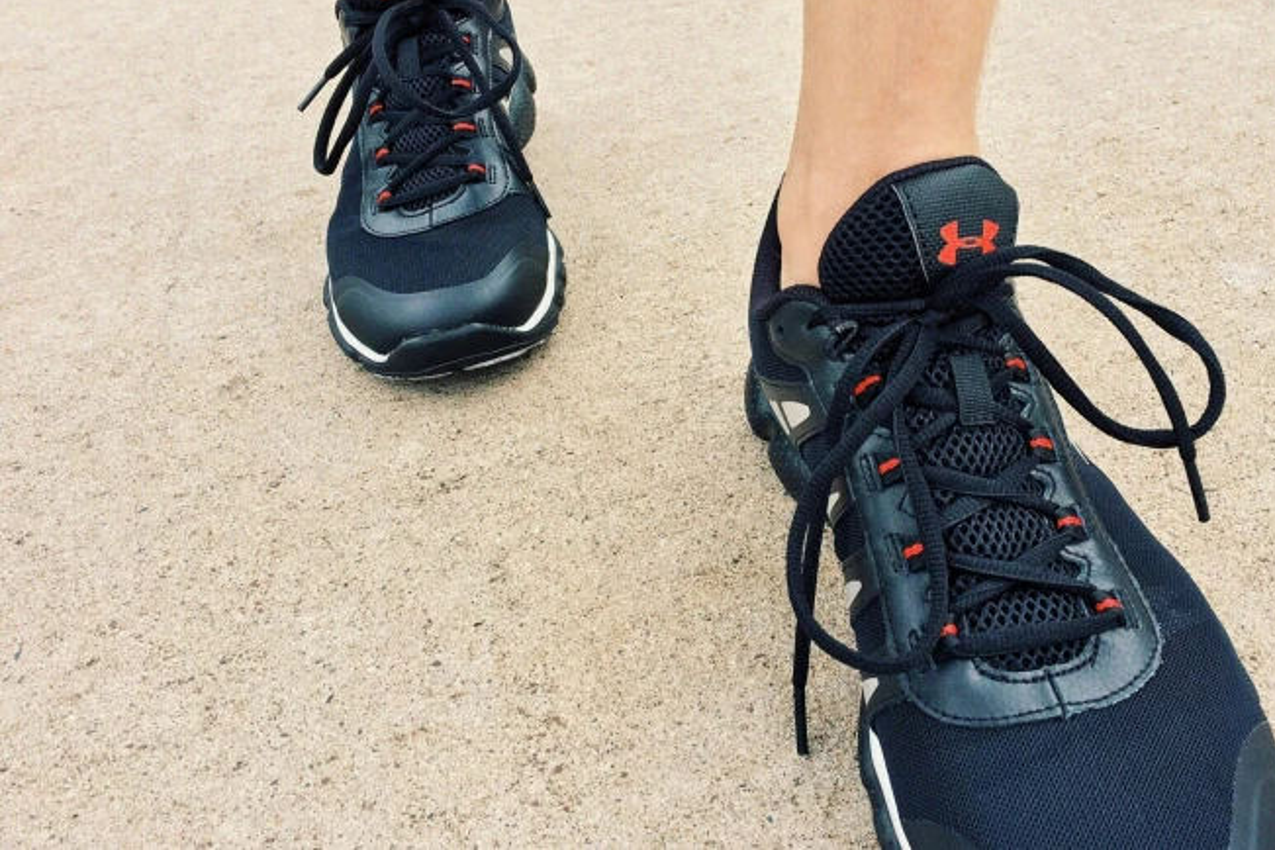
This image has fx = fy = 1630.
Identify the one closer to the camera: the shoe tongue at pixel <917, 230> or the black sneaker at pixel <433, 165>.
the shoe tongue

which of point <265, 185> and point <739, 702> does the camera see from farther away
point <265, 185>

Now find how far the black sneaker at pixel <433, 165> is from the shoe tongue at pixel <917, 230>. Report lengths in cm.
27.8 cm

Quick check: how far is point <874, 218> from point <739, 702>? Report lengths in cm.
16.8 cm

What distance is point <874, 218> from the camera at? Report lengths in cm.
51.5 cm

